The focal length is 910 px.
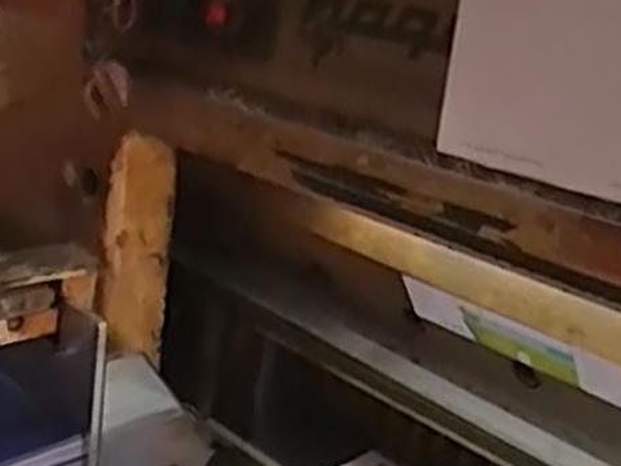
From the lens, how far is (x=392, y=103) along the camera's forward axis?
0.51 m

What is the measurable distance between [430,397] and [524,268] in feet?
0.85

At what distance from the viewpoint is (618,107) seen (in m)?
0.42

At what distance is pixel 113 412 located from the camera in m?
0.91

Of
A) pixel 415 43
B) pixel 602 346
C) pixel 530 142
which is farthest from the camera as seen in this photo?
pixel 602 346

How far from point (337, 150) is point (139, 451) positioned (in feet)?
1.28

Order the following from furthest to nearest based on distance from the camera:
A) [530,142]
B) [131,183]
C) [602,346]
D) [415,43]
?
[131,183], [602,346], [415,43], [530,142]

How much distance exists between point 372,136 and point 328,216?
18.4cm

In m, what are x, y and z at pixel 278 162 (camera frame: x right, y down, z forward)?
(-0.023, -0.050, 0.643)

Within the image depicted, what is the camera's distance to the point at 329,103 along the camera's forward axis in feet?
1.79

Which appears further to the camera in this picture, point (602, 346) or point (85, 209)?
point (85, 209)

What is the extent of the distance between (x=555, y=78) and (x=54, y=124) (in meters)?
0.55

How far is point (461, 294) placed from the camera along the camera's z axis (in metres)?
0.65

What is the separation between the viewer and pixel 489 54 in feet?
1.50

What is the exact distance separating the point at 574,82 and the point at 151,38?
1.050 ft

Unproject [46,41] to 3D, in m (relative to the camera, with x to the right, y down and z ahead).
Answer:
(-0.248, -0.180, 0.833)

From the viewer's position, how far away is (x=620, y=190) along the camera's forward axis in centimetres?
41.8

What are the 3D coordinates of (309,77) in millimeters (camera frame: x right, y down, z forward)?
(-1, -96, 556)

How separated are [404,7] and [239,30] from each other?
0.442 feet

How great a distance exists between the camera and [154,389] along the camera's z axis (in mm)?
931

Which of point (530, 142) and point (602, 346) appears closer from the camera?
point (530, 142)

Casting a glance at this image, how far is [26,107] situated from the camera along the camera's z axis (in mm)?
889

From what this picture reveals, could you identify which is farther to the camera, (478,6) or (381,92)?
(381,92)
